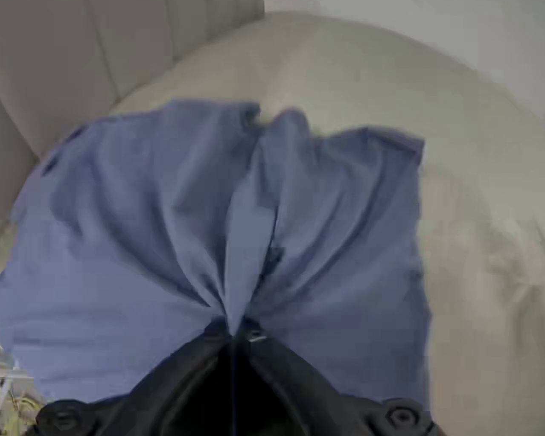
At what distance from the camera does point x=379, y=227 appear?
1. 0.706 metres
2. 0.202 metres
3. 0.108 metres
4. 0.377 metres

2. 0.202 metres

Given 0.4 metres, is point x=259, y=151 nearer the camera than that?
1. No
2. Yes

2. Yes

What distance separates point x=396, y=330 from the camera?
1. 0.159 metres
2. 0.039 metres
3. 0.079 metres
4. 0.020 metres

1. 0.159 metres

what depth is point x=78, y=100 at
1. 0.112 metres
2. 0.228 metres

2. 0.228 metres

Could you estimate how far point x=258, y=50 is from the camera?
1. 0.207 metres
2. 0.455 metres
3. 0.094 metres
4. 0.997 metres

2. 0.455 metres

